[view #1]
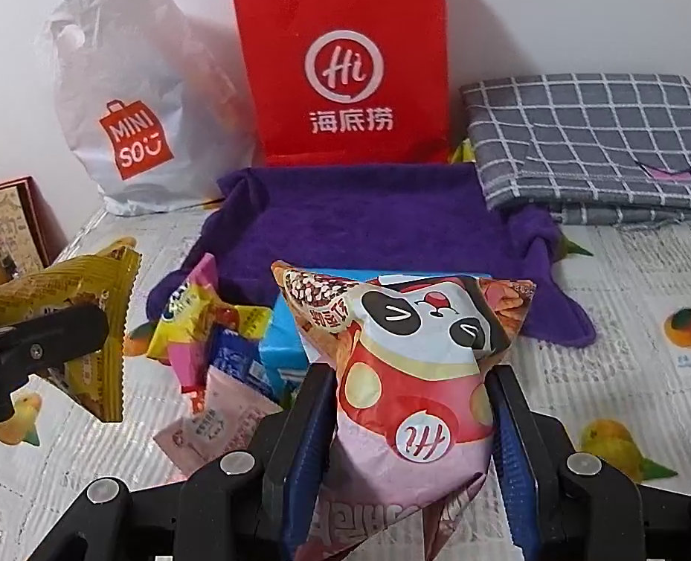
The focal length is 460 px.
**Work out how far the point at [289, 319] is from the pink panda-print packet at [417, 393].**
8.8 inches

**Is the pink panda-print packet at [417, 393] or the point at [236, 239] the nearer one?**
the pink panda-print packet at [417, 393]

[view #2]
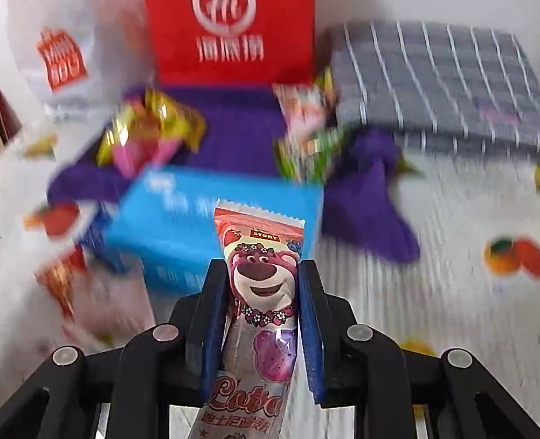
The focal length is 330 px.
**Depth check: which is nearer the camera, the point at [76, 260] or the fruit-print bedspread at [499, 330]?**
the fruit-print bedspread at [499, 330]

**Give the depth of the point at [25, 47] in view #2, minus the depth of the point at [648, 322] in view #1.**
2.0 inches

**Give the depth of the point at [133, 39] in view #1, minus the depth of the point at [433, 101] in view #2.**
2.2 inches

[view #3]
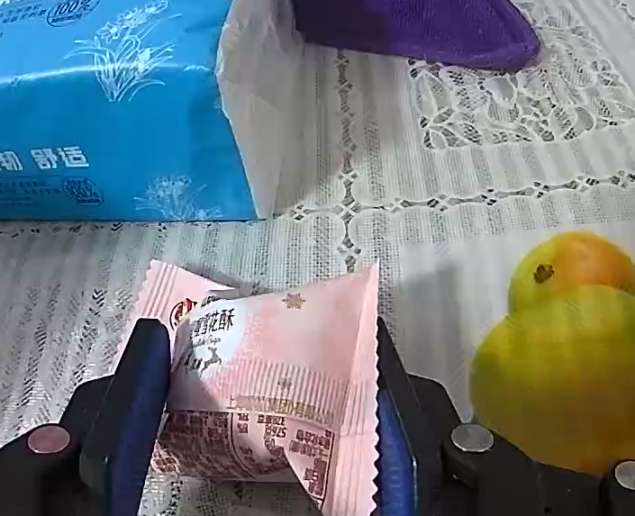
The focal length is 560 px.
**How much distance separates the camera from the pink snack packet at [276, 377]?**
3.9 inches

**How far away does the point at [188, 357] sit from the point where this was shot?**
4.2 inches

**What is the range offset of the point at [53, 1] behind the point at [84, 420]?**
2.0 inches

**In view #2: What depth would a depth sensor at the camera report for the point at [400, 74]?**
15.3 inches

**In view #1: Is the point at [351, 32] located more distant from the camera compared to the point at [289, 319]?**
yes

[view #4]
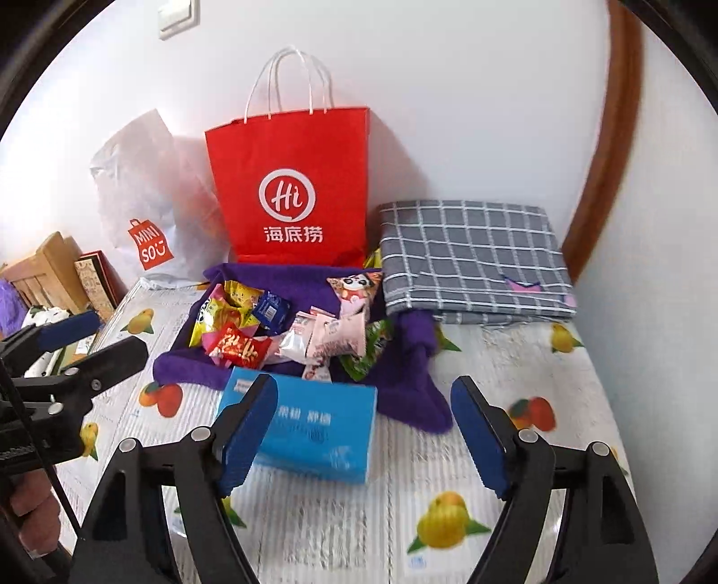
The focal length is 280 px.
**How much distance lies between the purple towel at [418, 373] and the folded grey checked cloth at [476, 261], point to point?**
8.9 inches

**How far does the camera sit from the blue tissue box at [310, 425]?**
8.9 inches

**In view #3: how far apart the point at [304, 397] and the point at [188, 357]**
1.0 inches

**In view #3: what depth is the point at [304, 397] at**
3.8 inches

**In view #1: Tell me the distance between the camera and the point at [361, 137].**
20.0 inches

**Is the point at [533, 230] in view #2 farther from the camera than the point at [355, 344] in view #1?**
yes

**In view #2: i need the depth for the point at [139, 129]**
13.2 inches

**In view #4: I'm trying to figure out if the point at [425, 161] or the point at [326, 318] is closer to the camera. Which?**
the point at [326, 318]

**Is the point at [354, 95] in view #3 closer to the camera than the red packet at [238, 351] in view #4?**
yes

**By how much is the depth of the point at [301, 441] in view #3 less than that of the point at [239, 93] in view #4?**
9.0 inches

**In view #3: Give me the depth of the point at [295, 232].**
6.0 inches

